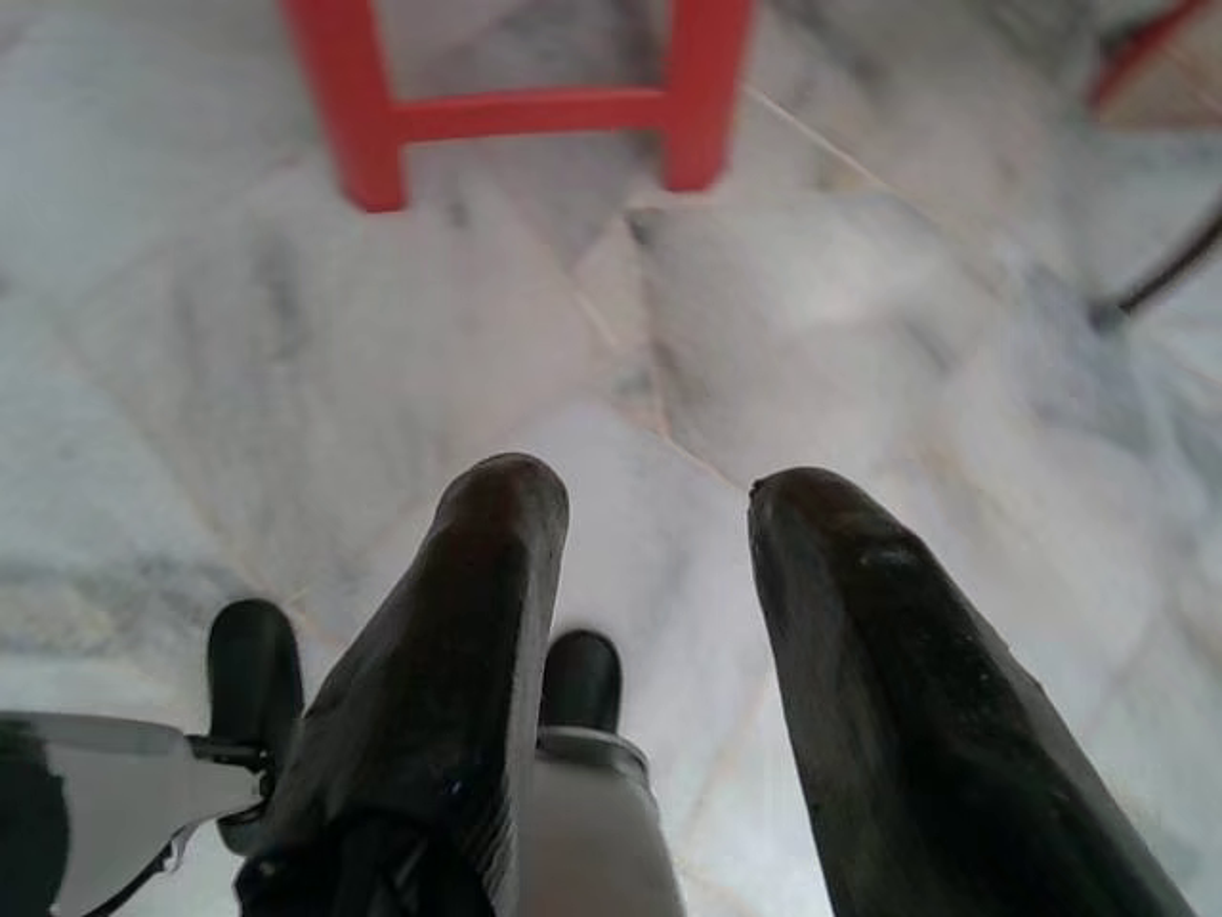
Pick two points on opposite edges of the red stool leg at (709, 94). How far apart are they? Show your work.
Real size ≈ 5.2 cm
Edge pixels: (666, 91), (733, 97)
Size in the image = √((733 - 666)² + (97 - 91)²) = 67 px
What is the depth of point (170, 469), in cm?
64.3
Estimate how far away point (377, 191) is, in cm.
65.5
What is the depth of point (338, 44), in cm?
49.0
